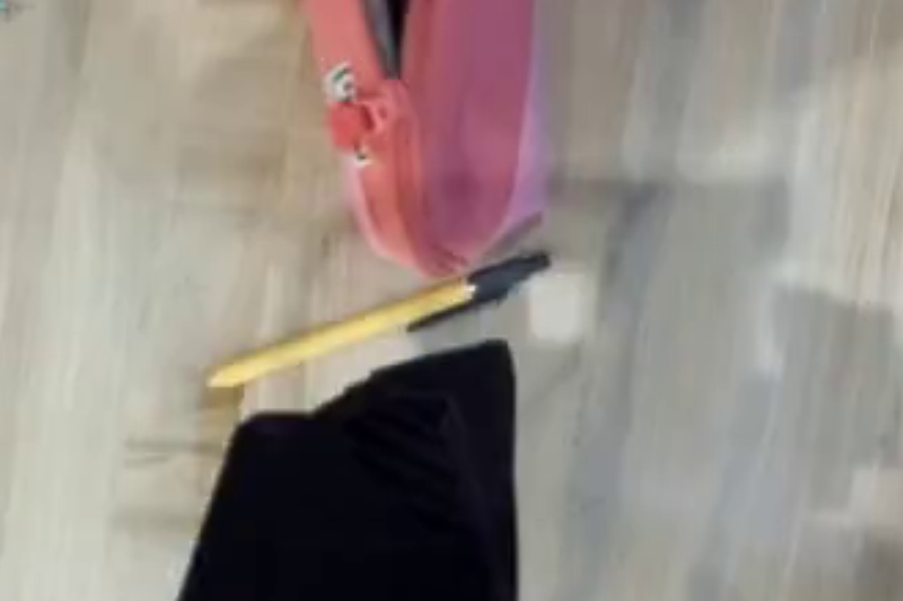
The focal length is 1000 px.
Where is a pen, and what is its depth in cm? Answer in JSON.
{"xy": [484, 286], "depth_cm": 40.3}
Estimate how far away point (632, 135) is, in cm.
40.6
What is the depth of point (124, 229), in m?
0.415
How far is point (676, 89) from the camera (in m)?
0.406
